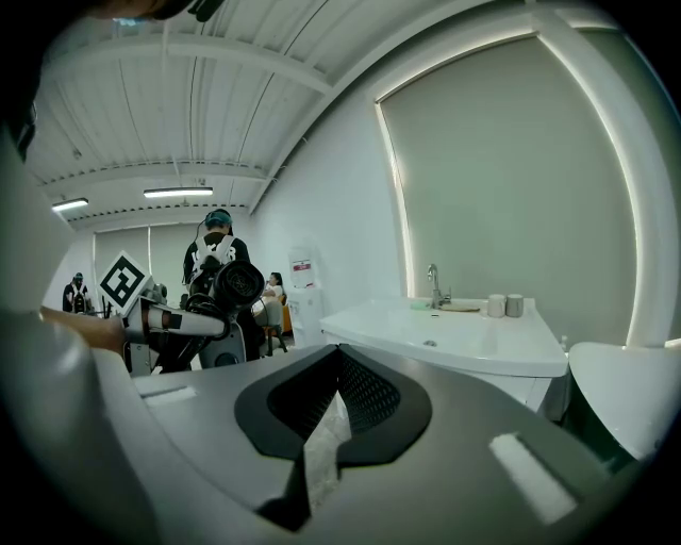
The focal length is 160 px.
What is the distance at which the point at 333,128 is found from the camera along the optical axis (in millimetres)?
1285

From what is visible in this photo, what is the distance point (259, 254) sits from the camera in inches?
140.45

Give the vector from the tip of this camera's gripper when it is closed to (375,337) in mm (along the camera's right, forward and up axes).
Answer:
(143, 512, -229)

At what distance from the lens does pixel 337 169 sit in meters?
1.33

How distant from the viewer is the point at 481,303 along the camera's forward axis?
65.9 centimetres

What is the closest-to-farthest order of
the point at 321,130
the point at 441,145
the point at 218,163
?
the point at 441,145, the point at 321,130, the point at 218,163

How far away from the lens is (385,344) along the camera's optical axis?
0.58 metres

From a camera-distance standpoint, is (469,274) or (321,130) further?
(321,130)

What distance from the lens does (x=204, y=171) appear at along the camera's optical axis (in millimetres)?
1705

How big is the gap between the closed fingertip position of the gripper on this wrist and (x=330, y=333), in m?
0.80

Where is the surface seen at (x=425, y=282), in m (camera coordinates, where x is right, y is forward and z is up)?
(0.564, 1.017, -0.094)

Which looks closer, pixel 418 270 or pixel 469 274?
pixel 469 274

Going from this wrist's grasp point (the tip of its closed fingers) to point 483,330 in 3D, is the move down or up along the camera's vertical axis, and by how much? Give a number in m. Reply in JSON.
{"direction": "down", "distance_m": 0.188}

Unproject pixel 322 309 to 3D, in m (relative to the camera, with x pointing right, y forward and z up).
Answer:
(-0.207, 1.738, -0.448)

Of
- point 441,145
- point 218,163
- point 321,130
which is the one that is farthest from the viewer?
point 218,163

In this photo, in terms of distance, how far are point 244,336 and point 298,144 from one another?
89.74 inches

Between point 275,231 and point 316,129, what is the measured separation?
168.3cm

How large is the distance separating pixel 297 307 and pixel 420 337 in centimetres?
130.8

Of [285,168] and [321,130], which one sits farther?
[285,168]

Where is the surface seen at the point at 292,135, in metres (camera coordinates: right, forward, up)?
(-0.573, 1.504, 1.536)

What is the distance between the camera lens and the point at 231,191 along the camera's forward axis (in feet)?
8.84

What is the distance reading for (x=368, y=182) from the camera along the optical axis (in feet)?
3.63

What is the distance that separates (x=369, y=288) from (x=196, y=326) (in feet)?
3.77

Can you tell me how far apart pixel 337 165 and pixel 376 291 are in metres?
1.15

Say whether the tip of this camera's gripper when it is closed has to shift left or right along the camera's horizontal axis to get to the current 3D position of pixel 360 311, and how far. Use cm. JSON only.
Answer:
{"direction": "right", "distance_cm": 11.9}

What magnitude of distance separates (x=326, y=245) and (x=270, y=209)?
1.77m

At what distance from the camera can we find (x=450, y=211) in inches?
32.85
